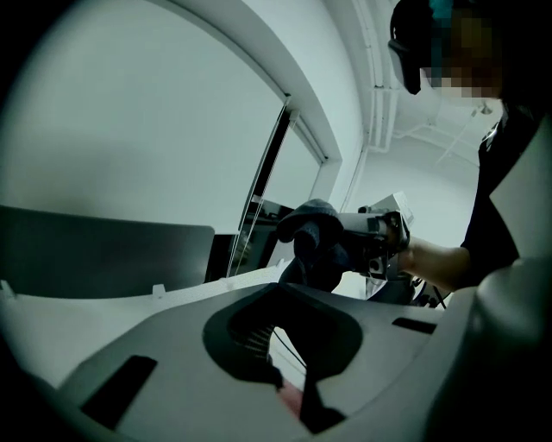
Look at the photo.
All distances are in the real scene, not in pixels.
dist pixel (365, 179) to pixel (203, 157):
88.8 inches
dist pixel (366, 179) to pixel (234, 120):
84.2 inches
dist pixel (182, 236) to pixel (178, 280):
6.3 inches
